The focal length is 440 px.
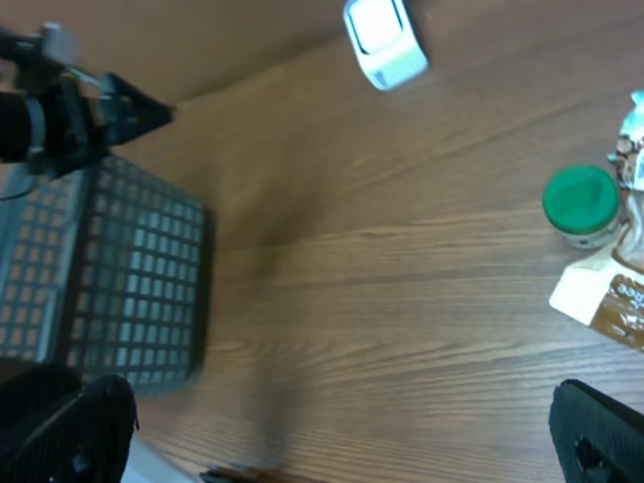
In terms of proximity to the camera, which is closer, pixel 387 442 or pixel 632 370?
pixel 632 370

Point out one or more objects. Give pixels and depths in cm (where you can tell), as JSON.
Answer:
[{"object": "white barcode scanner", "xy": [387, 39], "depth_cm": 61.5}, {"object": "grey mesh basket", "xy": [95, 290]}, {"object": "green-lidded jar", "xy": [580, 203], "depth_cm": 39.6}]

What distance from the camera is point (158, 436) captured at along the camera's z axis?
810 mm

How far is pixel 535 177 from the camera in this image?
0.507 m

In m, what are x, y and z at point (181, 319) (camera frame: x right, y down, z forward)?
(-0.234, 0.132, 0.745)

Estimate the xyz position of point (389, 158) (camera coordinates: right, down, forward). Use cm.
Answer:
(10.2, -12.3, 64.5)

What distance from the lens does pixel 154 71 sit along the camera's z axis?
0.959 metres

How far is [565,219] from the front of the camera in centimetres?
40.1

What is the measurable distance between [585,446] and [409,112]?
0.616m

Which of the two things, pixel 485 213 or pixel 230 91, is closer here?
pixel 485 213

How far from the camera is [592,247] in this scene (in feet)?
1.460

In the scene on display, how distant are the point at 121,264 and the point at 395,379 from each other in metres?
0.431

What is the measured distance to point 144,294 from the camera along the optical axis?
2.265 ft

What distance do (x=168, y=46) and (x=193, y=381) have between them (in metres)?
0.645

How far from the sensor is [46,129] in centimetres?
39.9

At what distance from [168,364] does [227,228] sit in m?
0.262

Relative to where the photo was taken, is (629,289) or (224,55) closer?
(629,289)

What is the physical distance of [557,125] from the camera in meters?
0.506
